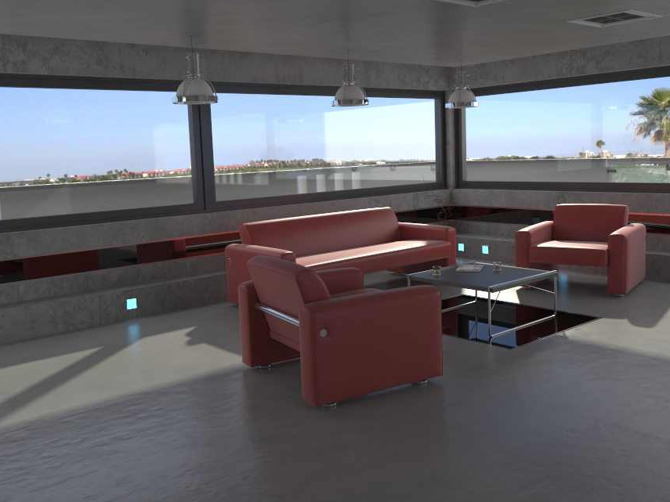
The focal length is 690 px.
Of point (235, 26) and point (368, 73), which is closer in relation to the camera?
point (235, 26)

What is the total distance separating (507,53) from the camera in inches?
309

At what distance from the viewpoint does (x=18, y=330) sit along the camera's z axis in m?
6.38

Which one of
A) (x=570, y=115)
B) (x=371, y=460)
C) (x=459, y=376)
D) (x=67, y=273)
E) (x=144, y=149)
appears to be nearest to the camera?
(x=371, y=460)

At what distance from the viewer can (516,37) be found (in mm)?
6644

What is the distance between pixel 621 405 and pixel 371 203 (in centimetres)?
565

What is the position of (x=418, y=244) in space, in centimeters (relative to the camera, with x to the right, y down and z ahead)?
(94, -7, 792)

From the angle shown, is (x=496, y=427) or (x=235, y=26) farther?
(x=235, y=26)

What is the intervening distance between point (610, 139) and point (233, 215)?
4854mm

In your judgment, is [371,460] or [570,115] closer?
[371,460]

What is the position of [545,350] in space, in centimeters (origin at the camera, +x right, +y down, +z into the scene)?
(165, 78, 550)

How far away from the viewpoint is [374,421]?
4199 millimetres

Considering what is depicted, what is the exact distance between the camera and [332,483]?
344 centimetres

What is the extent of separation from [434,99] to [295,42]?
14.6 feet

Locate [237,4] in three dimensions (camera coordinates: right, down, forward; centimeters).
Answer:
(-66, -169, 469)

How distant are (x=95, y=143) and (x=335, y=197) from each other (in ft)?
10.7

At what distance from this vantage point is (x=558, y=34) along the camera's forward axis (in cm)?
655

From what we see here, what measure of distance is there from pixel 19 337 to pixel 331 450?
3875 mm

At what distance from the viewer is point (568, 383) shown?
4.74 metres

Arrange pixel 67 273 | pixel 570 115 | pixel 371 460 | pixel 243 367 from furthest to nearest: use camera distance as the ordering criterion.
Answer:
pixel 570 115
pixel 67 273
pixel 243 367
pixel 371 460

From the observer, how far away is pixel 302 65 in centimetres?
861

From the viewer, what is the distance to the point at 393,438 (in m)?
3.95

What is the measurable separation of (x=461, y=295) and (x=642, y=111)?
3.34 metres
